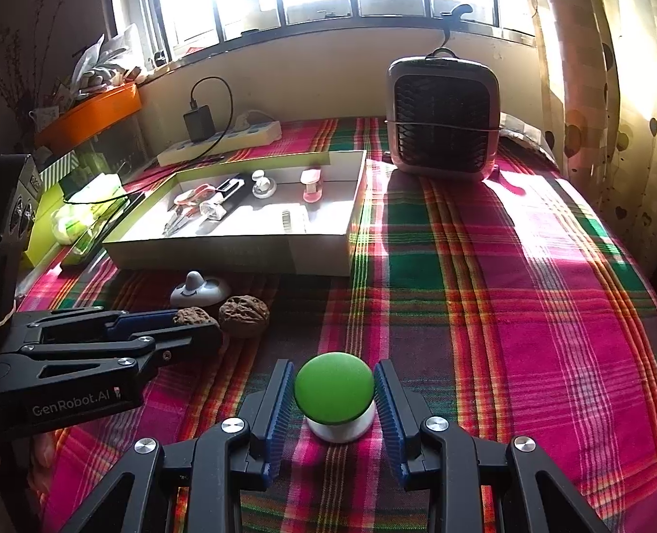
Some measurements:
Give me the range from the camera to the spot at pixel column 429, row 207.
10.2 inches.

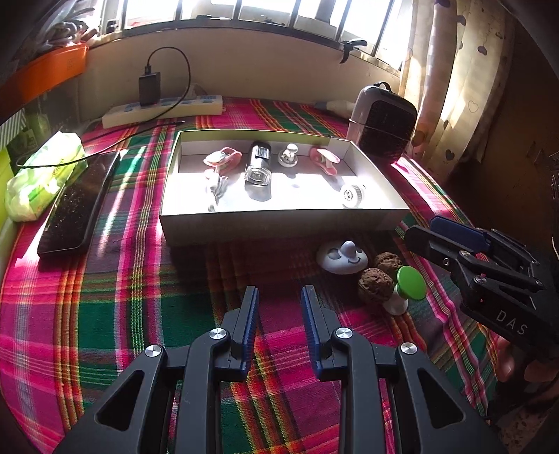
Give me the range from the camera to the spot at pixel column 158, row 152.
9.5 inches.

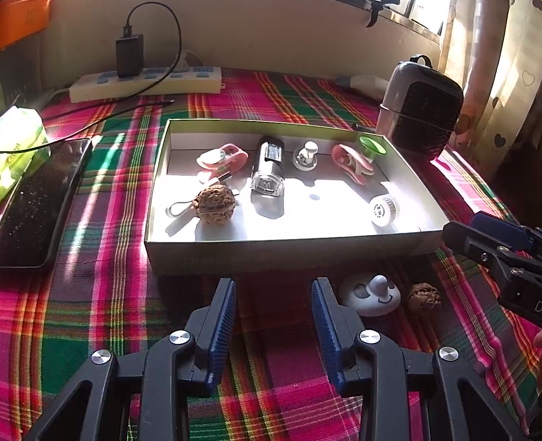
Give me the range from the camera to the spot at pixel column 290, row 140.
10.7 inches.

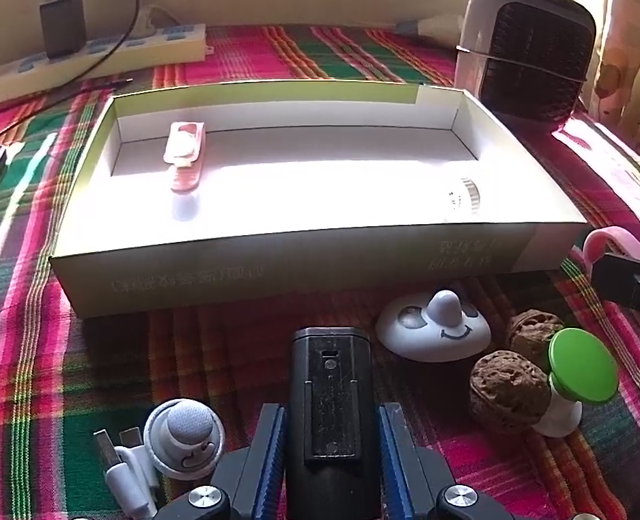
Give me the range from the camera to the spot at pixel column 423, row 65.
17.2 inches.

